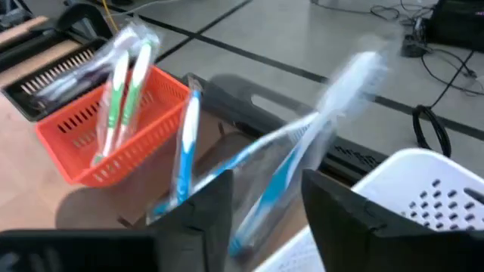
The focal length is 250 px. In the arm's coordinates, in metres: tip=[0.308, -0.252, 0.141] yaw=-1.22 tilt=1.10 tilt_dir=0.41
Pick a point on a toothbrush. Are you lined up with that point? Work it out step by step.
Toothbrush: pixel (119, 72)
Going straight down, the gripper lands at: (275, 265)
Offset right in the picture ≈ -0.174 m
Offset up in the picture ≈ 0.203 m
Picture right, in the arm's axes = (cos(yaw), sin(yaw)) = (cos(-1.22), sin(-1.22)) = (0.344, -0.939)
Picture up, in the arm's axes = (-sin(yaw), cos(yaw)) = (0.939, 0.344)
Move = offset right × picture right + offset up × picture up = -0.174 × (0.344, -0.939) + 0.203 × (0.939, 0.344) = (0.131, 0.233) m
Goal = tip + move = (0.308, -0.252) + (0.131, 0.233) = (0.439, -0.019) m
Length of the move = √(0.131² + 0.233²) = 0.267 m
Lined up (within 0.02 m)? 0.267 ≥ 0.02, so no
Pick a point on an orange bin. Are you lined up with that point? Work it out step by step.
Orange bin: pixel (66, 129)
Going straight down, the gripper lands at: (275, 265)
Offset right in the picture ≈ -0.235 m
Offset up in the picture ≈ 0.141 m
Picture right, in the arm's axes = (cos(yaw), sin(yaw)) = (cos(-1.22), sin(-1.22)) = (0.344, -0.939)
Picture up, in the arm's axes = (-sin(yaw), cos(yaw)) = (0.939, 0.344)
Move = offset right × picture right + offset up × picture up = -0.235 × (0.344, -0.939) + 0.141 × (0.939, 0.344) = (0.052, 0.269) m
Goal = tip + move = (0.308, -0.252) + (0.052, 0.269) = (0.360, 0.017) m
Length of the move = √(0.052² + 0.269²) = 0.274 m
Lined up (within 0.02 m)? 0.274 ≥ 0.02, so no
